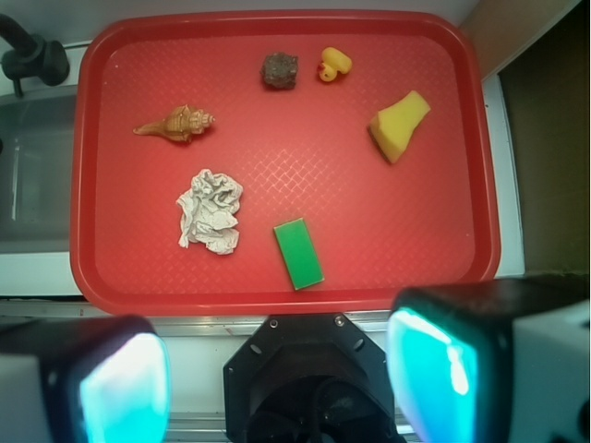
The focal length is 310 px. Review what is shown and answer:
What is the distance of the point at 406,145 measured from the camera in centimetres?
28.1

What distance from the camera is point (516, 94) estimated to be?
0.992 ft

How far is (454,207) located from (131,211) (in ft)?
1.074

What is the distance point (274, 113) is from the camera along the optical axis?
31.1cm

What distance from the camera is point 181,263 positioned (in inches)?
11.61

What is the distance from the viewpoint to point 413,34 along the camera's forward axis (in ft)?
1.042

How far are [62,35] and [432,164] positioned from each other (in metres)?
0.427

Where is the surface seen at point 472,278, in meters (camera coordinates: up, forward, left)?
(-0.052, 0.295, -0.191)

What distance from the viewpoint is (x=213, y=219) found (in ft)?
0.885

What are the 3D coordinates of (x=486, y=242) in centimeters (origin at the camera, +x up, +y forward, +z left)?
(-1.6, 29.5, -20.6)

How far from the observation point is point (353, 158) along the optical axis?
0.309 metres

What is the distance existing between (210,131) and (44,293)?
0.239m

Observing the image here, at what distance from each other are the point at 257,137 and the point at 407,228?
0.178 meters

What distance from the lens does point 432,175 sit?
0.309 m

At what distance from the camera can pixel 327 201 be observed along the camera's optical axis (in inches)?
11.97

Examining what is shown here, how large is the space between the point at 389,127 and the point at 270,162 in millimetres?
118

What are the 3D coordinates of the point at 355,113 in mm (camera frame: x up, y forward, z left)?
(116, 313, -78)

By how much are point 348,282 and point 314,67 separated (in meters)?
0.226
